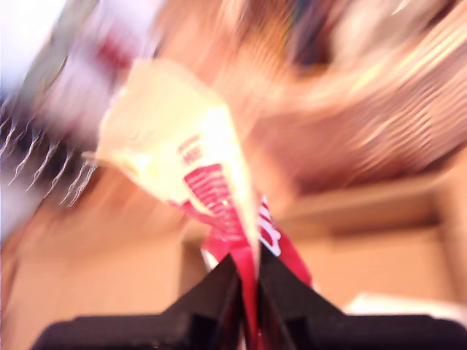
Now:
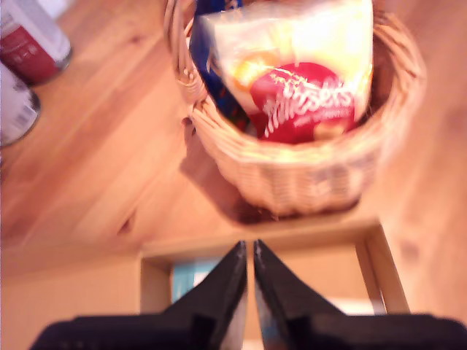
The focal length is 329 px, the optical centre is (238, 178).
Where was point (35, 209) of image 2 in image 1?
[111, 214]
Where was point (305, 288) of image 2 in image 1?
on the gripper
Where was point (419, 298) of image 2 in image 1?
out of view
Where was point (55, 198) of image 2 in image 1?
[125, 204]
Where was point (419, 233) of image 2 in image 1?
out of view
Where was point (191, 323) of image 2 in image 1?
on the gripper
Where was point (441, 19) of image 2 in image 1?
out of view
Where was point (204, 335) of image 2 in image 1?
on the gripper
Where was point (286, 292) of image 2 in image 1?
on the gripper
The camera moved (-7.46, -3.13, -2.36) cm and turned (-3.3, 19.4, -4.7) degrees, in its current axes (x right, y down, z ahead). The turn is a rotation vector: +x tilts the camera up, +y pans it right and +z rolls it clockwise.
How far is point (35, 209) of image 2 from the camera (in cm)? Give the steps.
In image 1: (111, 214)
Lens distortion: small
Without the rotation = (111, 214) rotated by (3.3, -19.4, 4.7) degrees = (-45, 183)
Disparity in x = -45 - 35 = -80 px
Pixels from centre = -45 - 238 = -283 px
Depth = (focal length × move right - pixels from centre × move ahead) / disparity = (329 × (-7.46) - (-283) × (-2.36)) / (-80) = (-2454.34 - 667.88) / (-80) = -3122.22 / (-80) = 39.0 cm
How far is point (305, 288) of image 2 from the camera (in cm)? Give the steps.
In image 1: it moves with the camera, so can't triangulate
Depth ≈ 9.2 cm
